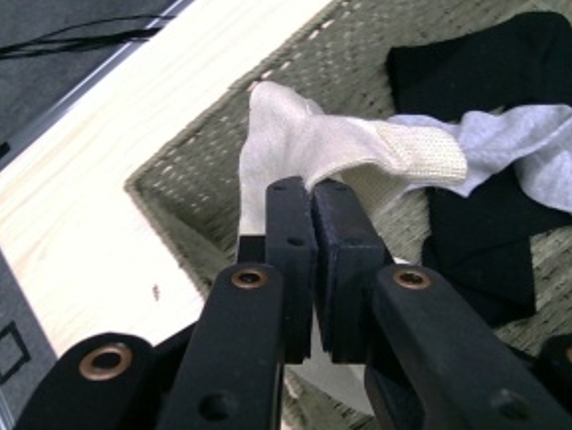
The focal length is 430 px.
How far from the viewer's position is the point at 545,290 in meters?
0.314

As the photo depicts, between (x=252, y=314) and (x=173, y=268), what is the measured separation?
331 mm

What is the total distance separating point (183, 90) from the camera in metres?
0.423

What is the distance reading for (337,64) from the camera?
32.8cm

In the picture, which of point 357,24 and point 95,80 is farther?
point 95,80

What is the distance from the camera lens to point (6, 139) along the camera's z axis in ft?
4.131

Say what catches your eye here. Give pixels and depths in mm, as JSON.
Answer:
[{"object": "cream sock", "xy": [303, 139], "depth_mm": 142}, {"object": "woven green basket", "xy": [194, 199], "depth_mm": 342}, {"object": "black cloth", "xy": [551, 56], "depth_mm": 343}]

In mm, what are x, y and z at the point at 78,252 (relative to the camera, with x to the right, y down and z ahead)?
(-199, 36, 406)

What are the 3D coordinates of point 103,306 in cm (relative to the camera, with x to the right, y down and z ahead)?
(-16.6, 8.3, 38.8)

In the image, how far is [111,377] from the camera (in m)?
0.057

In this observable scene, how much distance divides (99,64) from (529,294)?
1295 mm

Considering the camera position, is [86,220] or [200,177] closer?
[200,177]

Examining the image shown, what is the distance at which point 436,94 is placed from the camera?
1.159ft

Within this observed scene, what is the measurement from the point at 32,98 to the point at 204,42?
3.621 feet

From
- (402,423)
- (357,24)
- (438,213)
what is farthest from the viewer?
(438,213)

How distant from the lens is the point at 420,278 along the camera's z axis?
3.06 inches

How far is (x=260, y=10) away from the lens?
0.425m
